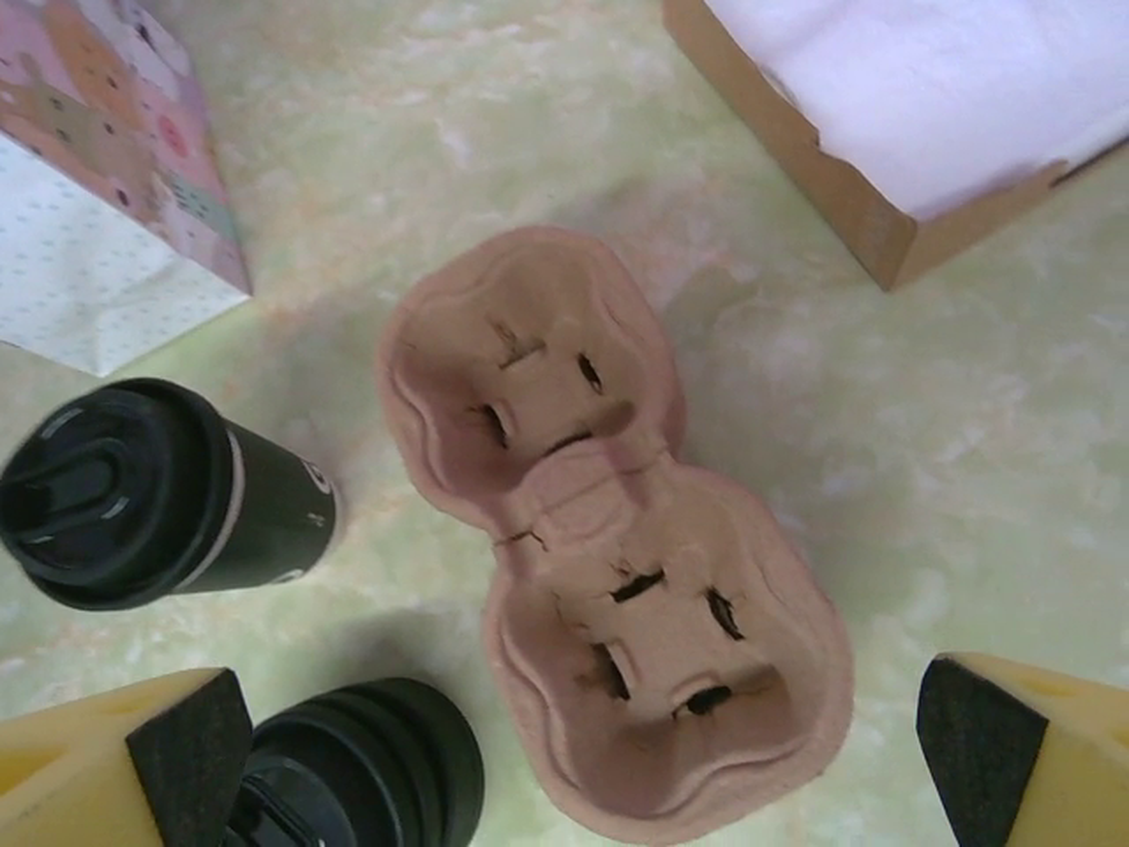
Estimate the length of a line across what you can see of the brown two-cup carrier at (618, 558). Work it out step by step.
Actual size ≈ 21.4 cm
Edges: (466, 253), (746, 813)
Size in the image = √((746 - 466)² + (813 - 253)²) = 626 px
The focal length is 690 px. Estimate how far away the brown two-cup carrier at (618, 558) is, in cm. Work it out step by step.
Depth = focal length · actual size / size in the image = 690 · 21.4 / 626 = 23.6 cm
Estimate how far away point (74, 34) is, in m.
0.34
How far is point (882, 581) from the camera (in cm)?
28.6
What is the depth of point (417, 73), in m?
0.42
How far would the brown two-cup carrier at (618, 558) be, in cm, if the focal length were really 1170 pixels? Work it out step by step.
Depth = focal length · actual size / size in the image = 1170 · 21.4 / 626 = 40.0 cm
